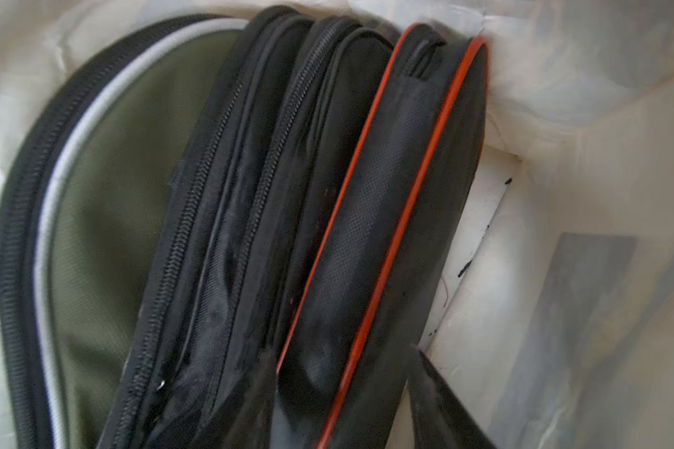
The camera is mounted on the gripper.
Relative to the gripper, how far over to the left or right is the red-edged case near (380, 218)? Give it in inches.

0.6 in to the right

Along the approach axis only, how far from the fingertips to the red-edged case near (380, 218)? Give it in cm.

~2.6 cm

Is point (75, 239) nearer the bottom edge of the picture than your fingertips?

no

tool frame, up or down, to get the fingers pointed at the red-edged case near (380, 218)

up

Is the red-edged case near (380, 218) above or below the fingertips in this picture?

above

